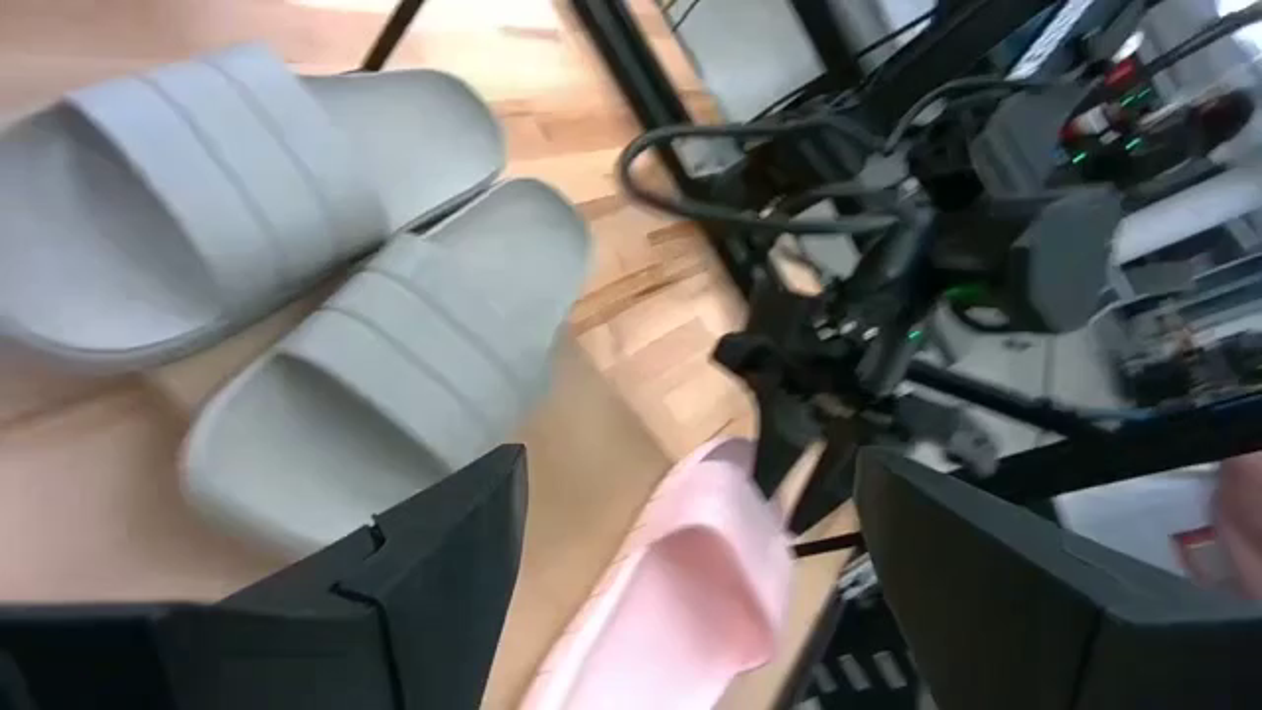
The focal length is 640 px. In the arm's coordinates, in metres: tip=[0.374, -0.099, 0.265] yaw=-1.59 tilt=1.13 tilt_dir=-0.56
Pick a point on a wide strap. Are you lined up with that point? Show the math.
Wide strap: at (211, 121)
Spot straight below the gripper: (202, 626)
Error right in the image ≈ -0.077 m
Error up in the image ≈ 0.159 m
Image right, in the arm's axes = (cos(yaw), sin(yaw)) = (cos(-1.59), sin(-1.59)) = (-0.019, -1.000)
Image up, in the arm's axes = (-sin(yaw), cos(yaw)) = (1.000, -0.019)
Move = error right × image right + error up × image up = -0.077 × (-0.019, -1.000) + 0.159 × (1.000, -0.019) = (0.160, 0.074) m
Target = tip + move = (0.374, -0.099) + (0.160, 0.074) = (0.534, -0.025) m
Distance to move = √(0.160² + 0.074²) = 0.176 m
Lined up (within 0.02 m)? 0.176 ≥ 0.02, so no
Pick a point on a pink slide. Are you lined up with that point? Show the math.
Pink slide: at (673, 630)
Spot straight below the gripper: (202, 626)
Error right in the image ≈ 0.227 m
Error up in the image ≈ 0.017 m
Image right, in the arm's axes = (cos(yaw), sin(yaw)) = (cos(-1.59), sin(-1.59)) = (-0.019, -1.000)
Image up, in the arm's axes = (-sin(yaw), cos(yaw)) = (1.000, -0.019)
Move = error right × image right + error up × image up = 0.227 × (-0.019, -1.000) + 0.017 × (1.000, -0.019) = (0.013, -0.227) m
Target = tip + move = (0.374, -0.099) + (0.013, -0.227) = (0.387, -0.326) m
Distance to move = √(0.013² + (-0.227)²) = 0.227 m
Lined up (within 0.02 m)? 0.227 ≥ 0.02, so no
